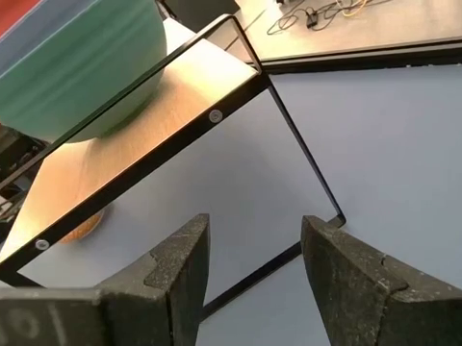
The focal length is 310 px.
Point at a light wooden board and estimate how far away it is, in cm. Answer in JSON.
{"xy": [201, 77], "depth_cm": 22.7}
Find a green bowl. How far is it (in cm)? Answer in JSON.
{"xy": [88, 61], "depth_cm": 18.5}
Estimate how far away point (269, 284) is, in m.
0.263
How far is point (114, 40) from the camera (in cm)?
19.1
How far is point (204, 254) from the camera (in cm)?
9.7
